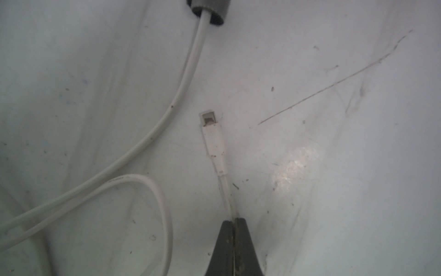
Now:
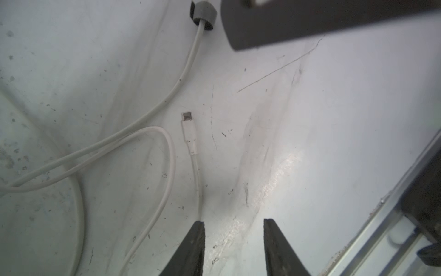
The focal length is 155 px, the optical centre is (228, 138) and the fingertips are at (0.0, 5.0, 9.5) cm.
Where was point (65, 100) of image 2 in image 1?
[17, 131]
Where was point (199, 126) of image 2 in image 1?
[201, 172]
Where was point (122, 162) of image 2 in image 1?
[97, 219]
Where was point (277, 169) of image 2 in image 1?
[311, 238]
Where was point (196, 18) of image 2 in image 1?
[196, 7]
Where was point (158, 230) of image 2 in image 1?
out of view
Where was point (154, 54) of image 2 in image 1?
[132, 65]
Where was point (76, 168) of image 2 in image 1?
[38, 227]
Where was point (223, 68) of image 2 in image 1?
[239, 87]
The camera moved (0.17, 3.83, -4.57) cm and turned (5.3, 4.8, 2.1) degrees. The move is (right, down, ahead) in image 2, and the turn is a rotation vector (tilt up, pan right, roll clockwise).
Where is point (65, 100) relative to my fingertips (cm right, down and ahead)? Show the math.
Same point in image 1: (17, 131)
Lens distortion: small
Without the rotation = (17, 131) rotated by (-5.3, -4.8, -2.1) degrees = (-25, 154)
Disparity in x = -25 - 65 = -90 px
Pixels from centre = -25 - 228 = -253 px
Depth = (focal length * move right - pixels from centre * move ahead) / disparity = (155 * 0.17 - (-253) * (-4.57)) / (-90) = (26.35 - 1156.21) / (-90) = -1129.86 / (-90) = 12.6 cm
Right of the camera ≈ -13.3 cm
Down from the camera ≈ -2.9 cm
From the fingertips = (right, down, depth) - fingertips = (-13.3, -2.9, 12.6) - (0.0, 5.0, 9.5) = (-13.3, -7.9, 3.1) cm
Between the fingers? no
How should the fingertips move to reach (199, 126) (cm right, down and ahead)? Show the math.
Same point in image 1: (201, 172)
Lens distortion: small
Without the rotation = (201, 172) rotated by (-5.3, -4.8, -2.1) degrees = (188, 189)
Disparity in y = 189 - 126 = 63 px
Pixels from centre = 189 - 138 = 51 px
Depth = (focal length * move down - pixels from centre * move ahead) / disparity = (155 * 3.83 - 51 * (-4.57)) / 63 = (593.65 - (-233.07)) / 63 = 826.72 / 63 = 13.1 cm
Right of the camera = (x - centre x) * depth / focal length = (199 - 228) * 13.1 / 155 = -2.5 cm
Down from the camera = (y - centre y) * depth / focal length = (126 - 138) * 13.1 / 155 = -1.0 cm
From the fingertips = (right, down, depth) - fingertips = (-2.5, -1.0, 13.1) - (0.0, 5.0, 9.5) = (-2.5, -6.0, 3.6) cm
Between the fingers? no
